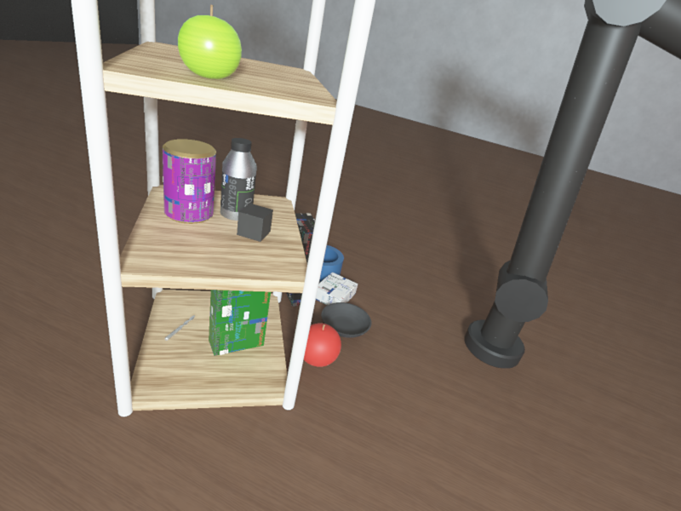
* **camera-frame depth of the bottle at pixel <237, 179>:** 24.9 in.
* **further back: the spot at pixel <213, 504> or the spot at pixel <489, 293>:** The spot at pixel <489, 293>.
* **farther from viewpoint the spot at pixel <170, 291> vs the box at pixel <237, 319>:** The spot at pixel <170, 291>.
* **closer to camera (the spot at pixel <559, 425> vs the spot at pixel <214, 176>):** The spot at pixel <214, 176>.
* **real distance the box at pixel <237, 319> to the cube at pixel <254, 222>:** 7.3 in.
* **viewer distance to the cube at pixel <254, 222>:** 24.0 in.
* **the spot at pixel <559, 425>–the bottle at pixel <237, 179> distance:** 28.1 in.
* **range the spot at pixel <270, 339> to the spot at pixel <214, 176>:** 12.7 in.
